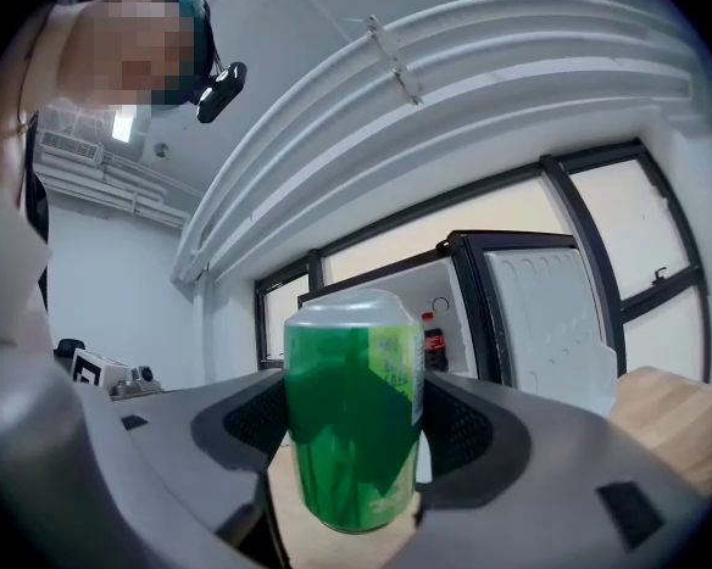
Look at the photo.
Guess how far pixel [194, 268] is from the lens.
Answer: Its depth is about 169.0 centimetres.
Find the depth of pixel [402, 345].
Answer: Pixel [402, 345] sits about 6.5 centimetres away.
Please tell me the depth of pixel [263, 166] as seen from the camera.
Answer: 90.7 centimetres, roughly.
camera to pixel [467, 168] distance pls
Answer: Around 75.8 centimetres.
